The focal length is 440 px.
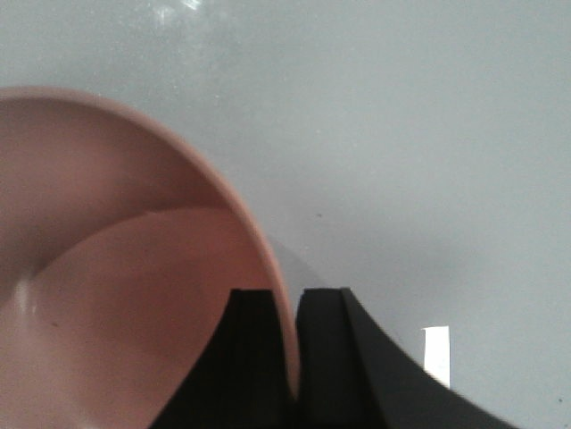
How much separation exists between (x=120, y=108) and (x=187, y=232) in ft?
0.19

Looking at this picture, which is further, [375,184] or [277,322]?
[375,184]

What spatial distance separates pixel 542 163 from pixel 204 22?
0.14 m

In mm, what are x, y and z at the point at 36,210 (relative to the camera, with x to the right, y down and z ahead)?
(-81, 2, 146)

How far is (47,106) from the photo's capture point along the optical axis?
0.12m

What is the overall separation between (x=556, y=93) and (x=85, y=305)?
18.8 cm

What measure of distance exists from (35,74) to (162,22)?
0.176 ft

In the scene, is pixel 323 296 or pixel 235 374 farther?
pixel 323 296

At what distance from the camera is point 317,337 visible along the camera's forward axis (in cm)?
9.1

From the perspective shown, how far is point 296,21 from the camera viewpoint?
0.17 m

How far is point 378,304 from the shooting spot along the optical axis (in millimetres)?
165

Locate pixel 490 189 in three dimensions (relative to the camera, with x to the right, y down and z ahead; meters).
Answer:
(0.077, -0.005, 0.163)

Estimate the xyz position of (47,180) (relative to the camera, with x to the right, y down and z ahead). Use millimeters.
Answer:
(-74, -8, 139)

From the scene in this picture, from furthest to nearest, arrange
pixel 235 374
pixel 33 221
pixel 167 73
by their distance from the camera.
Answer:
pixel 167 73 → pixel 33 221 → pixel 235 374

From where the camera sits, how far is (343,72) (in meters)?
0.17

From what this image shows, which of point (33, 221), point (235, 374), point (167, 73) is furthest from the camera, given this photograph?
point (167, 73)

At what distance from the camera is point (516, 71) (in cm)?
16.4

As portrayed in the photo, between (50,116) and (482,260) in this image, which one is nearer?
(50,116)

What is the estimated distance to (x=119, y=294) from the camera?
159 mm

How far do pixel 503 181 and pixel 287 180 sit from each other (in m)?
0.08

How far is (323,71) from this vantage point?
6.60 inches

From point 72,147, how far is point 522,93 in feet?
0.51

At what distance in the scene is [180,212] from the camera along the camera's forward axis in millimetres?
155
